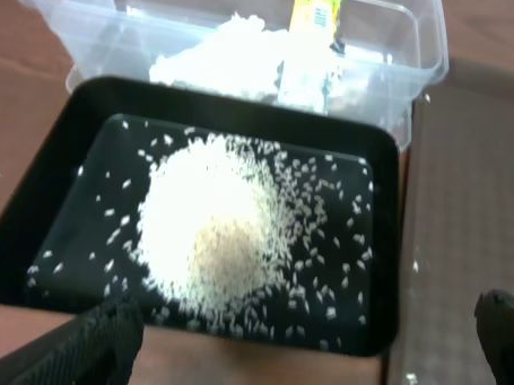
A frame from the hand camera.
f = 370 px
Need to know: does aligning with the black tray near (51, 220) require a leftward move of the jaws? True or false? Answer: true
How far ahead of the fingertips, in the direction they point, is the black tray near (51, 220) in meters? No need to be exact. Answer in a sentence. Answer: The forward distance from the fingertips along the gripper's pointing direction to the black tray near (51, 220) is 0.17 meters.
